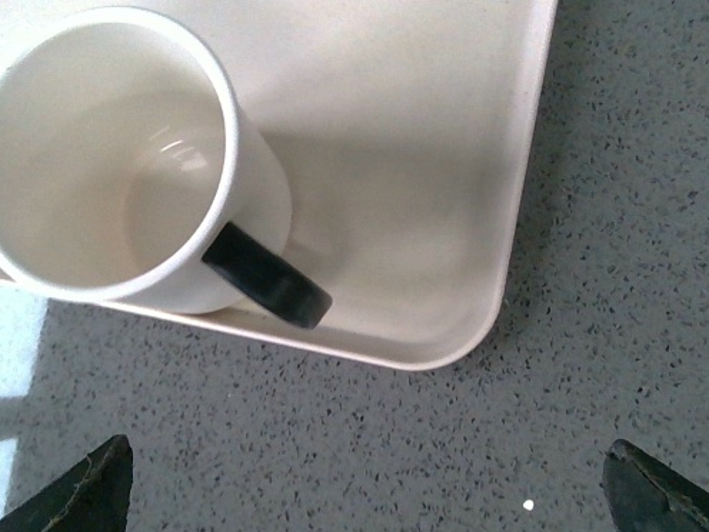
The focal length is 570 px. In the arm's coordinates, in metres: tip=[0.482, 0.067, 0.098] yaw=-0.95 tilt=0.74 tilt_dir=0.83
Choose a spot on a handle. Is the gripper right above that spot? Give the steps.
Handle: pixel (256, 271)
Going straight down, the gripper lands at: (402, 447)
Gap right in the picture ≈ -0.041 m
Gap up in the picture ≈ 0.054 m
Picture right, in the arm's axes = (cos(yaw), sin(yaw)) = (cos(-0.95), sin(-0.95)) = (0.582, -0.813)
Picture up, in the arm's axes = (-sin(yaw), cos(yaw)) = (0.813, 0.582)
Move = gap right × picture right + gap up × picture up = -0.041 × (0.582, -0.813) + 0.054 × (0.813, 0.582) = (0.020, 0.065) m
New position = tip + move = (0.482, 0.067) + (0.020, 0.065) = (0.502, 0.132) m
Length of the move = √(0.020² + 0.065²) = 0.068 m
Lined up (within 0.02 m)? 0.068 ≥ 0.02, so no
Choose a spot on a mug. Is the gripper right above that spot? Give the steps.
Mug: pixel (129, 185)
Going straight down, the gripper lands at: (402, 447)
Gap right in the picture ≈ -0.124 m
Gap up in the picture ≈ 0.118 m
Picture right, in the arm's axes = (cos(yaw), sin(yaw)) = (cos(-0.95), sin(-0.95)) = (0.582, -0.813)
Picture up, in the arm's axes = (-sin(yaw), cos(yaw)) = (0.813, 0.582)
Move = gap right × picture right + gap up × picture up = -0.124 × (0.582, -0.813) + 0.118 × (0.813, 0.582) = (0.024, 0.169) m
New position = tip + move = (0.482, 0.067) + (0.024, 0.169) = (0.506, 0.236) m
Length of the move = √(0.024² + 0.169²) = 0.171 m
Lined up (within 0.02 m)? 0.171 ≥ 0.02, so no
